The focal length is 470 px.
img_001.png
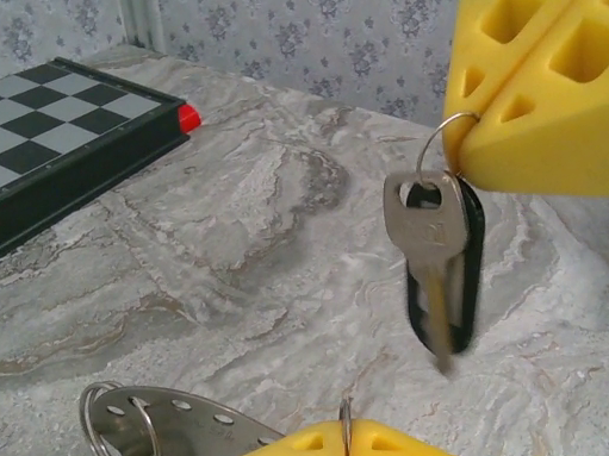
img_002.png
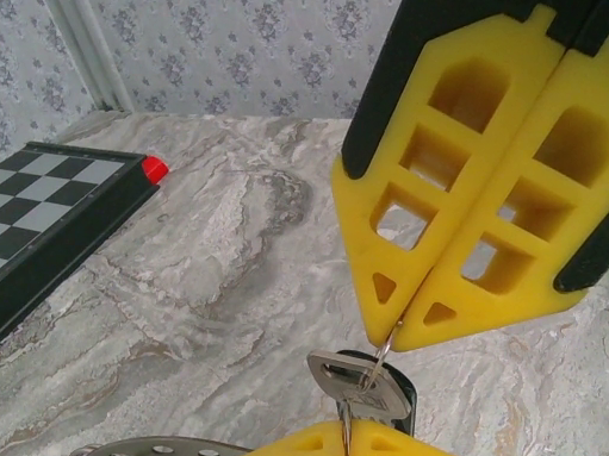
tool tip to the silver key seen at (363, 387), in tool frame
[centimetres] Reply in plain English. Move 0.4 cm right, 0.5 cm up and 1.3 cm forward.
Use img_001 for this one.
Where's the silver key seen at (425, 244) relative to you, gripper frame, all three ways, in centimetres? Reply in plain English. It needs 1.8 cm right, 3.2 cm up and 3.1 cm forward.
